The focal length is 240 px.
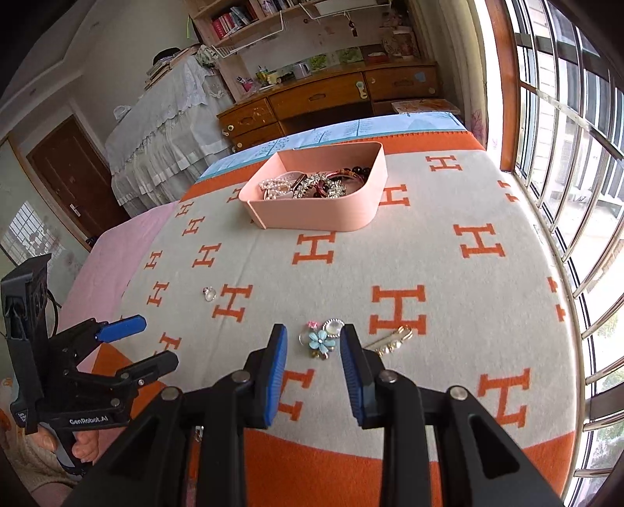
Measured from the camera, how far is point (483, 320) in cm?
14.9

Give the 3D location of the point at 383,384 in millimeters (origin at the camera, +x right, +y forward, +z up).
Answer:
(25, 73, -40)

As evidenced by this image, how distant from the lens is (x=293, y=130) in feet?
3.85

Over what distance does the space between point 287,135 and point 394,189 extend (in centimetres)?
111.4

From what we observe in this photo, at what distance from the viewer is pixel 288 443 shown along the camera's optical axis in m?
0.14

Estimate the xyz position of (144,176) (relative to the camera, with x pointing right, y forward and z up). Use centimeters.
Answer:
(-131.3, 142.0, 72.0)

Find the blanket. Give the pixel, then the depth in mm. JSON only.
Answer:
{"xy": [448, 249], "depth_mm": 198}

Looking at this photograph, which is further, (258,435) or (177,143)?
(177,143)

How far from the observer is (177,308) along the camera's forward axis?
0.28 m

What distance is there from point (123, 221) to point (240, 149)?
6.041 feet

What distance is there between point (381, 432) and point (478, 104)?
77.7 centimetres

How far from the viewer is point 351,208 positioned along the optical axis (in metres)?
0.23

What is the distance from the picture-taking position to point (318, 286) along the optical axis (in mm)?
226

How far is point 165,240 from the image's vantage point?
42.3 cm

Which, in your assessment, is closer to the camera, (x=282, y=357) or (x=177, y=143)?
(x=282, y=357)

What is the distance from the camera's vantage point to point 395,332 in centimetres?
17.1

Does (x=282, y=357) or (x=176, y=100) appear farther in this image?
(x=176, y=100)

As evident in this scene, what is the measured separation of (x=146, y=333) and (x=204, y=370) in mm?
148
